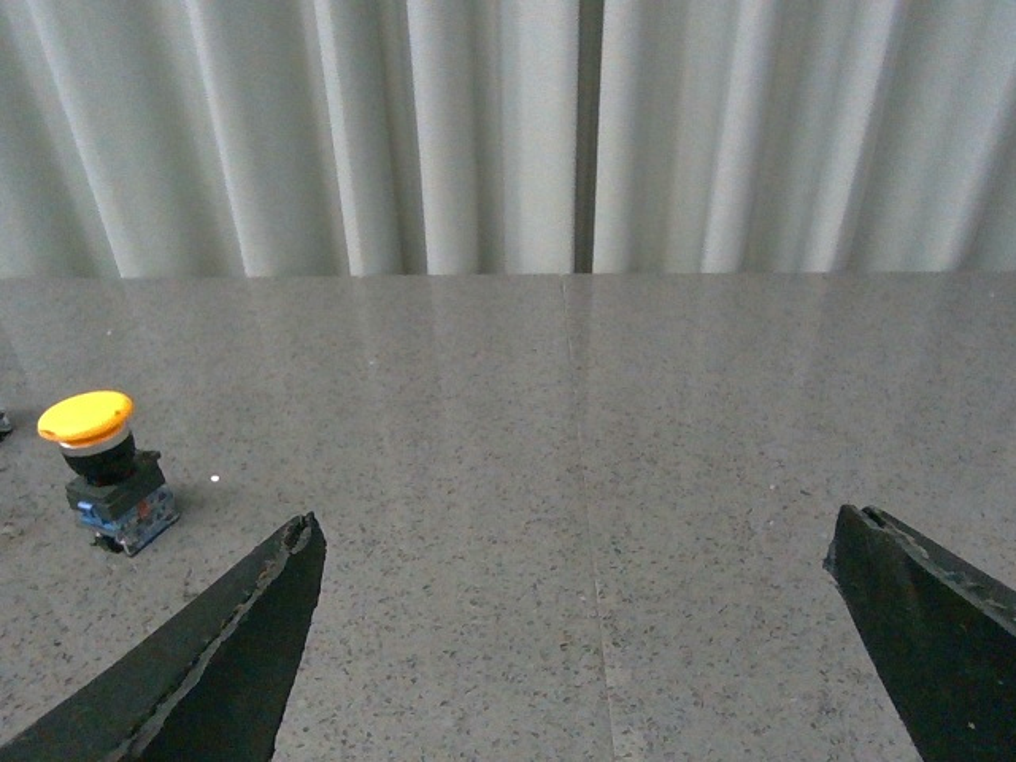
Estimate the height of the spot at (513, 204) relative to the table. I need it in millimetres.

62

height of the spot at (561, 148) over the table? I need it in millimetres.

120

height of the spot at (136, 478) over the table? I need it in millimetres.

40

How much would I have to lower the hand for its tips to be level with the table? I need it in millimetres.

161

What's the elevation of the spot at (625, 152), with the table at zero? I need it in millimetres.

116

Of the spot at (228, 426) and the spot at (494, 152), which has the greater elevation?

spot at (494, 152)

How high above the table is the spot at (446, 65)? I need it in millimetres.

194

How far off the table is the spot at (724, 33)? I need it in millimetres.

218

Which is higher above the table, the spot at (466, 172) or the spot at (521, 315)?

spot at (466, 172)

